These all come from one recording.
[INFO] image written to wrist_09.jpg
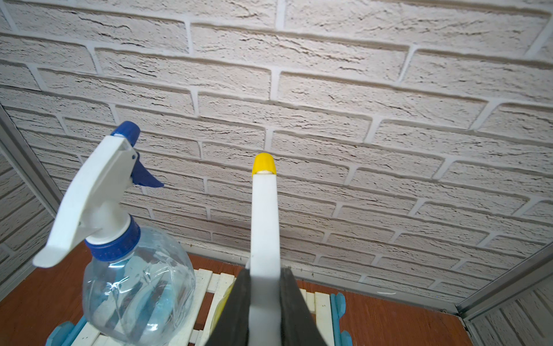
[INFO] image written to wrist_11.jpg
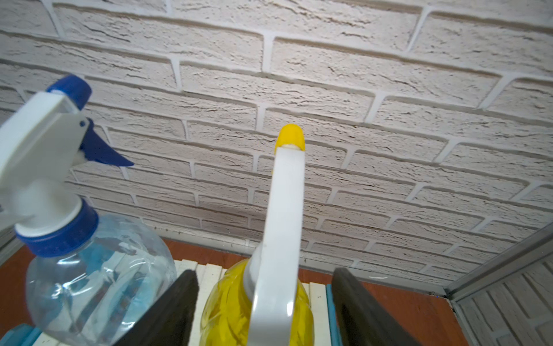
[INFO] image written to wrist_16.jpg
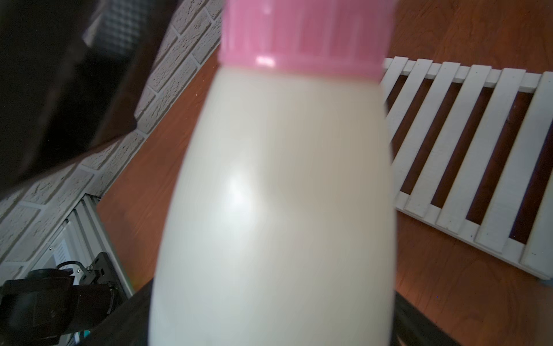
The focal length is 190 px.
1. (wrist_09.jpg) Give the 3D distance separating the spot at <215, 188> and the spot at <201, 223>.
around 138 mm
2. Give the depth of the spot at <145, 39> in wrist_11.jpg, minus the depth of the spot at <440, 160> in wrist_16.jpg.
44 mm
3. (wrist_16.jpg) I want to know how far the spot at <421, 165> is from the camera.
around 241 mm
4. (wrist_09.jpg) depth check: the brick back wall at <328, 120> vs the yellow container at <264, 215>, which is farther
the brick back wall
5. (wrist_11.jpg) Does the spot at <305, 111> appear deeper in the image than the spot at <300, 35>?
yes
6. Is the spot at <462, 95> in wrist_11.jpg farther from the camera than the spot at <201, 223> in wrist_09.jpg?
no
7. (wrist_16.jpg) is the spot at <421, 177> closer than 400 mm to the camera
yes
